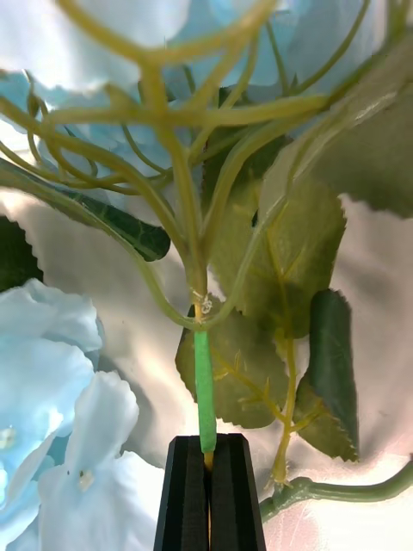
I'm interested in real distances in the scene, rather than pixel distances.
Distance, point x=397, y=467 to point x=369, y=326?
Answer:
4.4 centimetres
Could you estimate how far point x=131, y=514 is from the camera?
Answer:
Looks like 11.0 centimetres.
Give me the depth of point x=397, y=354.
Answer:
The depth is 10.1 centimetres.
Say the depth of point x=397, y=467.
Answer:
It's about 10.3 centimetres away.
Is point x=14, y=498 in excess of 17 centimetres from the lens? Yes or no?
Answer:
No
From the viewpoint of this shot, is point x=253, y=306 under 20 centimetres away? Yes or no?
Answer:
Yes
